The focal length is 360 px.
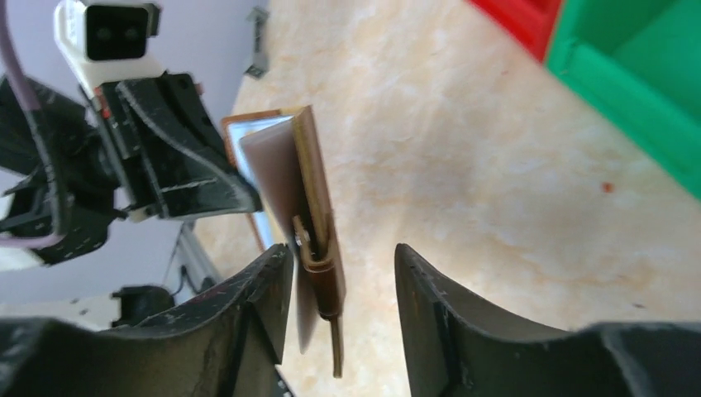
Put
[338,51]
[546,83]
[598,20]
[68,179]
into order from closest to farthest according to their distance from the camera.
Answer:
[598,20]
[546,83]
[68,179]
[338,51]

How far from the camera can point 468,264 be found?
282 millimetres

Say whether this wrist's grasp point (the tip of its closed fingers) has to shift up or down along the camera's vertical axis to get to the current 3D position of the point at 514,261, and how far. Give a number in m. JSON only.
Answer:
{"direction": "down", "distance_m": 0.023}

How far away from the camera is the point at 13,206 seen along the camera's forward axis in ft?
0.986

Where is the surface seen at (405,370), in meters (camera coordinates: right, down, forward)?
(0.047, 0.145, 0.305)

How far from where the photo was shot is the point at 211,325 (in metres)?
0.068

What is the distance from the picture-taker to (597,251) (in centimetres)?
22.0

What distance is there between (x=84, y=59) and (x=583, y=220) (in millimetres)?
342

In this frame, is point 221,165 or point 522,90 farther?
point 522,90

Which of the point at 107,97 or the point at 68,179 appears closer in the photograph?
the point at 107,97

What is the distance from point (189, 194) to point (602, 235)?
0.278 meters

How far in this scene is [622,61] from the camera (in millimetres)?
225

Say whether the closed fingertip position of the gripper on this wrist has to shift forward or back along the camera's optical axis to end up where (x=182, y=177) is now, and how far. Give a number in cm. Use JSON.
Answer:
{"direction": "forward", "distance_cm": 11.0}

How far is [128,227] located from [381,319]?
621 mm

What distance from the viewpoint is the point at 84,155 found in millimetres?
293

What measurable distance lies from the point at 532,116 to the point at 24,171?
40.2 cm

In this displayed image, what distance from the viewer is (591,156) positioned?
23.1 cm

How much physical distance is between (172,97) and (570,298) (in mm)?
301

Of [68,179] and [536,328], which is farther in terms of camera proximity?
[68,179]

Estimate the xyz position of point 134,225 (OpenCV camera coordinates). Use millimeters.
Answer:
(-443, 50, 726)

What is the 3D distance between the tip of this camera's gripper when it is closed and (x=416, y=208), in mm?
191

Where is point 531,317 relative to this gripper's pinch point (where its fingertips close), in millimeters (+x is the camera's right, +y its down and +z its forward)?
(126, 58, 91)

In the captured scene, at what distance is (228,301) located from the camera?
84 mm

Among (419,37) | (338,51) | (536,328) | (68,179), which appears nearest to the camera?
(536,328)

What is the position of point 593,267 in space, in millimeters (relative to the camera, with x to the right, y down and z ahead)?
(150, 41, 219)

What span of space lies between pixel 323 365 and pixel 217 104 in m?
0.563

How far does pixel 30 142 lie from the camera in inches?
10.62
